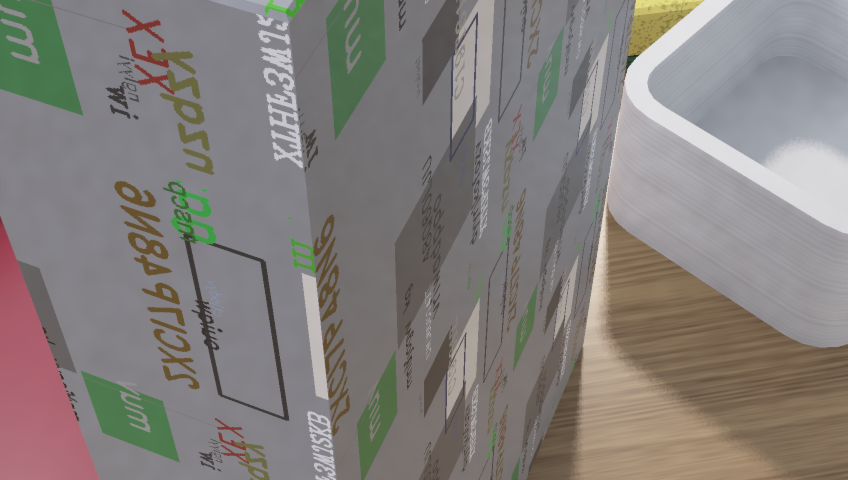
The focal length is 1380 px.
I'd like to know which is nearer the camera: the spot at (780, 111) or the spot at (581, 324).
the spot at (581, 324)

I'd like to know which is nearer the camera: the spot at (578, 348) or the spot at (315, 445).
the spot at (315, 445)

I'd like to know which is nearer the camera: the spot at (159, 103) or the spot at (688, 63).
the spot at (159, 103)

